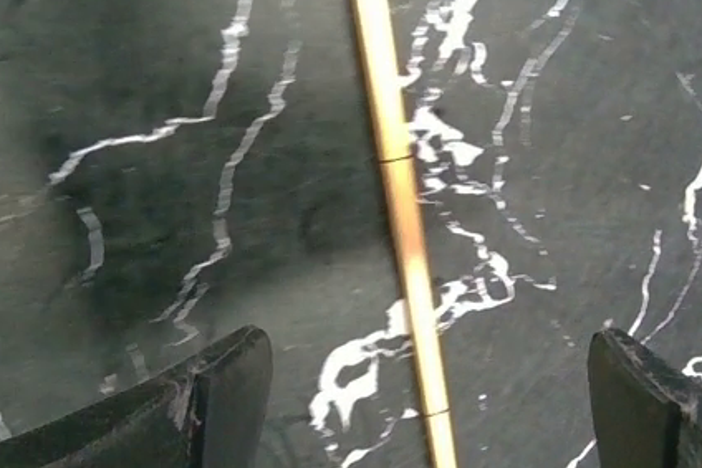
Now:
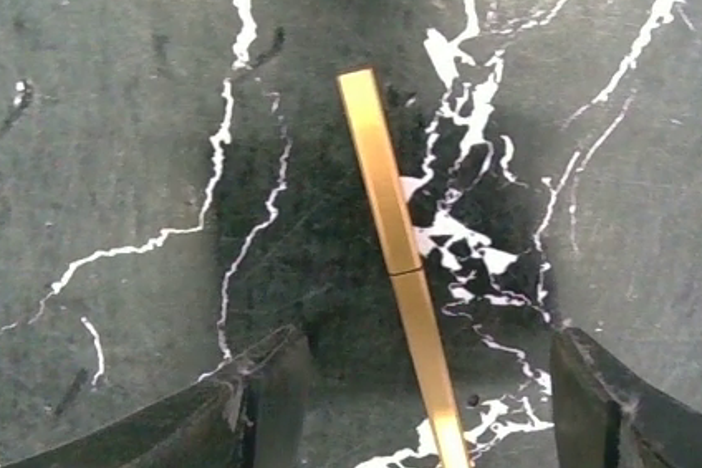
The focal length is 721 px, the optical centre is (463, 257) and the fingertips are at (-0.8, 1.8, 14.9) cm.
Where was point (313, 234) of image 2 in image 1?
[312, 126]
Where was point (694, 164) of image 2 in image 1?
[616, 74]
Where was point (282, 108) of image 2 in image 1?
[294, 5]
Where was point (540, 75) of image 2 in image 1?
out of view
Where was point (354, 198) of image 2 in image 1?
[352, 92]
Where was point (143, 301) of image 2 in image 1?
[145, 191]
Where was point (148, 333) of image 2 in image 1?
[148, 224]
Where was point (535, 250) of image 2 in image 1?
[495, 145]
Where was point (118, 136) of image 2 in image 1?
[134, 24]
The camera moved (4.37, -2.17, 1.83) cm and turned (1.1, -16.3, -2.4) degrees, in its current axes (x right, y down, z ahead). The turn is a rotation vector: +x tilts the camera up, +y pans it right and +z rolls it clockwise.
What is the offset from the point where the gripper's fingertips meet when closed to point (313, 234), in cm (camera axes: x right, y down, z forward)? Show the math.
In image 1: (312, 126)
Lens distortion: small
With the camera's turn undone = (312, 126) rotated by (-1.1, 16.3, 2.4) degrees = (525, 141)
Disparity in x = 525 - 313 = 212 px
Pixels from centre = 525 - 463 = 62 px
Depth = (focal length * move right - pixels from centre * move ahead) / disparity = (721 * 4.37 - 62 * 1.83) / 212 = (3150.77 - 113.46) / 212 = 3037.31 / 212 = 14.3 cm
Right of the camera = (x - centre x) * depth / focal length = (313 - 463) * 14.3 / 721 = -3.0 cm
Down from the camera = (y - centre y) * depth / focal length = (234 - 257) * 14.3 / 721 = -0.5 cm
From the fingertips = (right, down, depth) - fingertips = (-3.0, -0.5, 14.3) - (-0.8, 1.8, 14.9) = (-2.2, -2.3, -0.6) cm
Is that point where the fingertips would close? no
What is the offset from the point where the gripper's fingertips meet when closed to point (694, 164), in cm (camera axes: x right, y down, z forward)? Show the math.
In image 1: (616, 74)
Lens distortion: small
With the camera's turn undone = (616, 74) rotated by (-1.1, 16.3, 2.4) degrees = (858, 81)
Disparity in x = 858 - 694 = 164 px
Pixels from centre = 858 - 463 = 395 px
Depth = (focal length * move right - pixels from centre * move ahead) / disparity = (721 * 4.37 - 395 * 1.83) / 164 = (3150.77 - 722.85) / 164 = 2427.92 / 164 = 14.8 cm
Right of the camera = (x - centre x) * depth / focal length = (694 - 463) * 14.8 / 721 = 4.7 cm
Down from the camera = (y - centre y) * depth / focal length = (164 - 257) * 14.8 / 721 = -1.9 cm
From the fingertips = (right, down, depth) - fingertips = (4.7, -1.9, 14.8) - (-0.8, 1.8, 14.9) = (5.5, -3.7, -0.1) cm
Is that point where the fingertips would close? no
